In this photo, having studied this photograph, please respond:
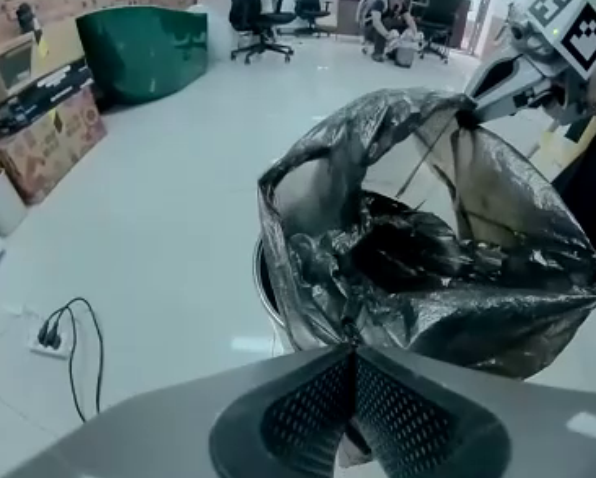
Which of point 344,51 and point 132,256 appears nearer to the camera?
point 132,256

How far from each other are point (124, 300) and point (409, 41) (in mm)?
3170

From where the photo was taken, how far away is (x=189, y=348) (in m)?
0.53

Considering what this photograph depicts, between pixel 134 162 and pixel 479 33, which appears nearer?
pixel 134 162

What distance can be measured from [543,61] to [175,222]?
0.92m

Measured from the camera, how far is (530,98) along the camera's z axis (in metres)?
0.17

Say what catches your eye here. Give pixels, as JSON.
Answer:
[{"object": "wastebasket", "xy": [262, 289]}]

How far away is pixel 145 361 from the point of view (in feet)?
1.66

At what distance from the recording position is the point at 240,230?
74.0 centimetres

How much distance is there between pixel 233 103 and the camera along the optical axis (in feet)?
4.62

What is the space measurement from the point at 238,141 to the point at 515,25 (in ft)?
3.58

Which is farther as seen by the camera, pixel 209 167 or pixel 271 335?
pixel 209 167

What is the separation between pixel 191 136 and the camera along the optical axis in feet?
3.79

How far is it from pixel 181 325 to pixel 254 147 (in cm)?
76.9

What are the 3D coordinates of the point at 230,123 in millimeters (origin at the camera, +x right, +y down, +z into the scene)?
(-367, -595, 1223)

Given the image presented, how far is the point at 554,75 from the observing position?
0.14m

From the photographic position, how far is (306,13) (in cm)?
321.9

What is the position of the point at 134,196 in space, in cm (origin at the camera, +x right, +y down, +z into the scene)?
(-62.6, -15.3, 87.9)
